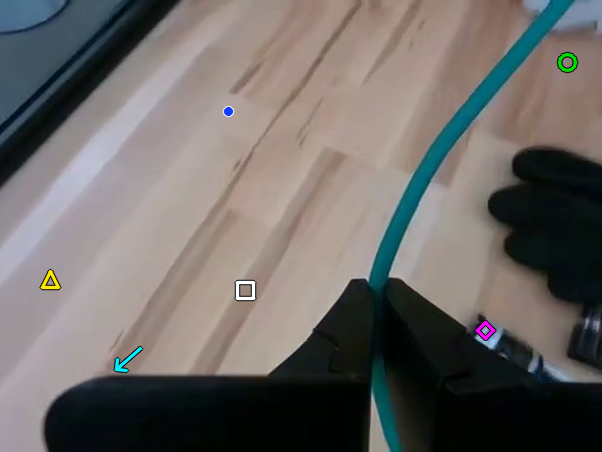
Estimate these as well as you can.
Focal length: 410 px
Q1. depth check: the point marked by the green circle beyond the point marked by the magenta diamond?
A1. Yes

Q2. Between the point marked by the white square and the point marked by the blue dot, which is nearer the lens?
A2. The point marked by the white square

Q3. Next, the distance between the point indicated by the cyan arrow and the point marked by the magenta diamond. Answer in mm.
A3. 196 mm

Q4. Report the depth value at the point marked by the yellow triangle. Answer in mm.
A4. 253 mm

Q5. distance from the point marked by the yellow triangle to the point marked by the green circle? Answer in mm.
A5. 387 mm

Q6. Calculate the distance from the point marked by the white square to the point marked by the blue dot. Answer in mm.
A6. 137 mm

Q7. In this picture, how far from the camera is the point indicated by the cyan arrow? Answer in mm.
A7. 225 mm

